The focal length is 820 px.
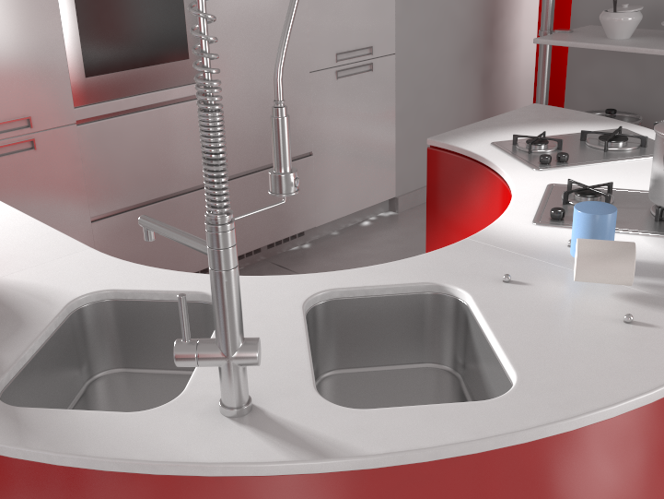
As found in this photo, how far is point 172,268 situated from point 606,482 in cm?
252

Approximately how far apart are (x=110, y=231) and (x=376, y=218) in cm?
164

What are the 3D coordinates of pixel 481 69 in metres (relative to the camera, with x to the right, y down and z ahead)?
(0.85, -1.03, 4.71)

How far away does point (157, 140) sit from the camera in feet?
10.8

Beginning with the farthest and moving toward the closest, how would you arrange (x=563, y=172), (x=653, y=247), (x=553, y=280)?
(x=563, y=172) → (x=653, y=247) → (x=553, y=280)

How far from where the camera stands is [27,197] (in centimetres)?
295

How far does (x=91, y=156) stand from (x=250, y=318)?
1850 millimetres

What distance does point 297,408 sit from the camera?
1.22m

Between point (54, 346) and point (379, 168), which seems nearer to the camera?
point (54, 346)

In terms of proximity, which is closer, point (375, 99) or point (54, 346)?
point (54, 346)

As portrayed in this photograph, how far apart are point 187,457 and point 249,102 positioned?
104 inches

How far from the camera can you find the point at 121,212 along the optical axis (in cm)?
327

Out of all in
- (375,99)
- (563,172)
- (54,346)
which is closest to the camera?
(54,346)

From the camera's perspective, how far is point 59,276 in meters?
1.68

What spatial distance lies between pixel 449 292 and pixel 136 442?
699 millimetres

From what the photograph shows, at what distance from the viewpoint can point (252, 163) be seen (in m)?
3.68

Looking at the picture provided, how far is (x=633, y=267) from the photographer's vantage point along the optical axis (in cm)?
147

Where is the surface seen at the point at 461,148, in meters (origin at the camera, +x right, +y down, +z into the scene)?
(0.39, -0.30, 2.47)

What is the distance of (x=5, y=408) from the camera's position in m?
1.23

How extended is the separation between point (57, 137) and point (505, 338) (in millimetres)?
2125

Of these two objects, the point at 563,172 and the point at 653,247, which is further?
the point at 563,172

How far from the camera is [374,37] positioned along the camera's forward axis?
4025mm

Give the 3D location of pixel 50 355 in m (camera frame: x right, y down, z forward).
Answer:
(-0.52, 0.19, 1.48)
